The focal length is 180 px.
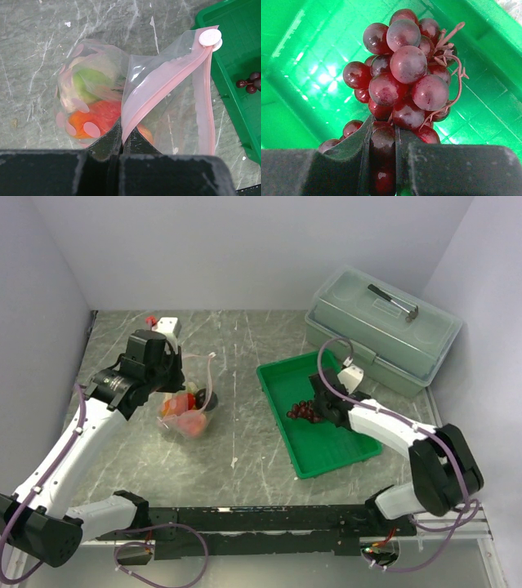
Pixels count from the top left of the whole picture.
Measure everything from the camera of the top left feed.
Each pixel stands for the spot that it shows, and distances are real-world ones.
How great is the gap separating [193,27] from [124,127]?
1.131ft

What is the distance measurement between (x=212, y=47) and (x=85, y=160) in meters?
0.13

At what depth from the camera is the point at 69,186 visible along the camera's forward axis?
0.03 meters

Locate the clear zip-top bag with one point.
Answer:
(154, 98)

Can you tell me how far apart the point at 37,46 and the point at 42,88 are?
8.5 cm

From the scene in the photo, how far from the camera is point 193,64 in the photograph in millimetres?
119

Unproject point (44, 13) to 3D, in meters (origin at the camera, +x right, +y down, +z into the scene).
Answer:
(-0.173, -0.171, 0.357)

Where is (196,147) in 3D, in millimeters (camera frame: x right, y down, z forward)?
(152, 114, 399)

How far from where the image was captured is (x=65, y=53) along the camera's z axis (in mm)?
363

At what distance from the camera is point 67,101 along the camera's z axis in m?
0.26

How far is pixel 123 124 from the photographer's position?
0.12m

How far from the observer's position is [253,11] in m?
0.41

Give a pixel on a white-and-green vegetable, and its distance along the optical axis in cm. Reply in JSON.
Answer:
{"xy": [88, 79], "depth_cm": 25.9}

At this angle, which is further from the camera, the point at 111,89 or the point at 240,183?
the point at 240,183

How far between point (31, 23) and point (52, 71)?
10.4cm

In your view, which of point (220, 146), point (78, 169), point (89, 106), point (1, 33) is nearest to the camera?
point (78, 169)

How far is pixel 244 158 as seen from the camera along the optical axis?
0.42m

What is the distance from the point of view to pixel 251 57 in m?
0.41

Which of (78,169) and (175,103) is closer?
(78,169)
